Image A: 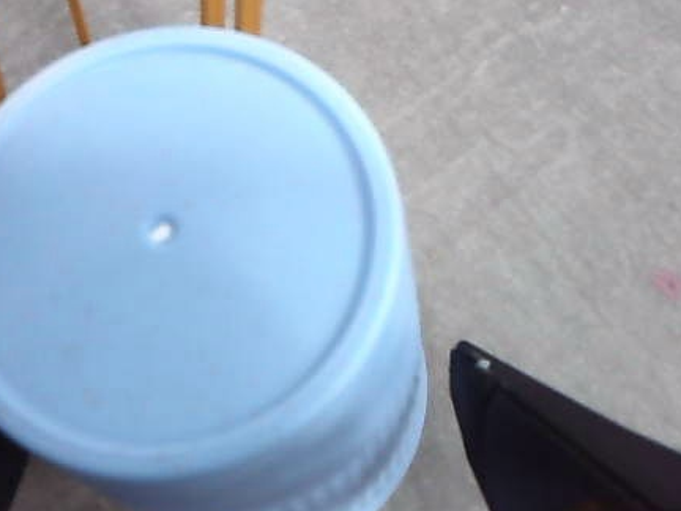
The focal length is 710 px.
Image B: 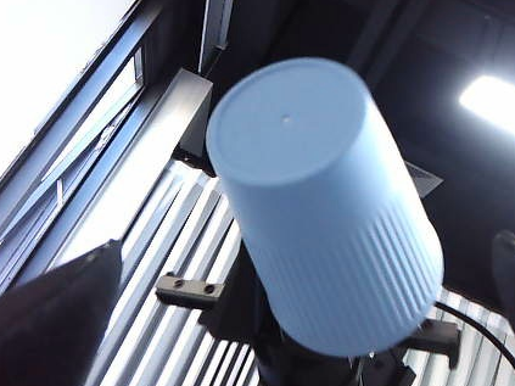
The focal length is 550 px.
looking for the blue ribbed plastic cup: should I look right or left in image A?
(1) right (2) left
2
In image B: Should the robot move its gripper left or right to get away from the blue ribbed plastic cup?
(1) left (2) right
1
